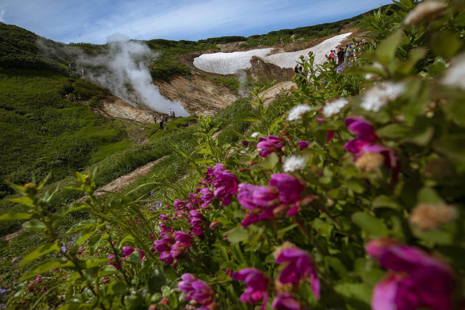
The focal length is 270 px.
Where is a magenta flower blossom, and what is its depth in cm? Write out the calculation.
Location: (298, 268)
Edge pixels: (282, 251), (319, 297)
Span in pixels = sqrt((319 - 282)**2 + (297 - 251)**2) = 59 px
Physical span ~ 3.0 cm
Distance = focal length * physical span / span in pixels = 270 * 3.0 / 59 = 13.7 cm
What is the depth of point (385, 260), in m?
0.127
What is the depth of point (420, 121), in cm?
13.1
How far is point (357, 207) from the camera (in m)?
0.150
